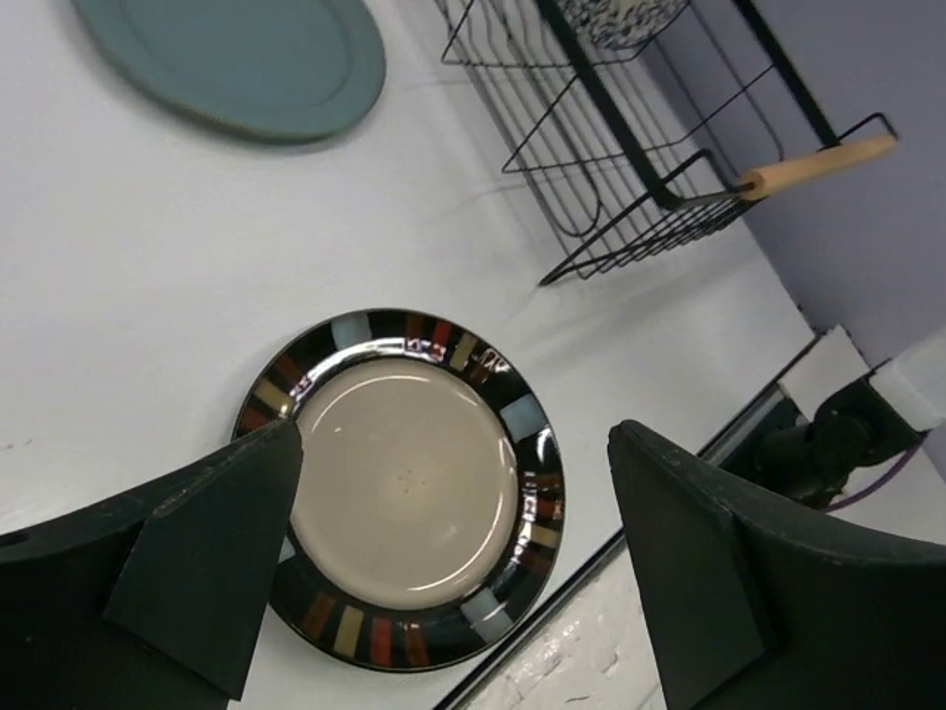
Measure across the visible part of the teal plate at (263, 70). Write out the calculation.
Physical size ≈ 19.4 cm
Edge pixels: (120, 71), (385, 71)
Size in pixels = 385 - 120 = 265 px
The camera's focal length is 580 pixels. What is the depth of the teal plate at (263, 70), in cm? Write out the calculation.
Distance from the camera = focal length · physical size / size in pixels = 580 · 19.4 / 265 = 42.5 cm
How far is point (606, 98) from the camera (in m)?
0.382
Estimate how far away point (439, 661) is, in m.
0.327
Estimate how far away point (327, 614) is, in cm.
31.2
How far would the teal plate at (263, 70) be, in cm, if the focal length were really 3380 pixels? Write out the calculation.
Distance from the camera = focal length · physical size / size in pixels = 3380 · 19.4 / 265 = 247.4 cm
